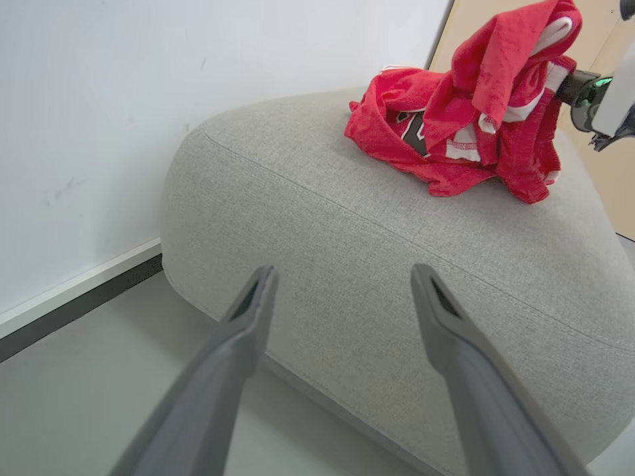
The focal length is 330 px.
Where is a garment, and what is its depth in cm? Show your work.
Pixel: (459, 125)
Opposite edges: (375, 77), (561, 104)
Size in the image = sqrt((561 - 375)^2 + (104 - 77)^2) = 188 px
True size: about 17.7 cm
Depth = focal length * true size / size in the image = 330 * 17.7 / 188 = 31.1 cm
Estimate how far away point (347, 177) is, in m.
0.33
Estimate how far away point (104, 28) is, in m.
0.34
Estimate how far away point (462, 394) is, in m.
0.07
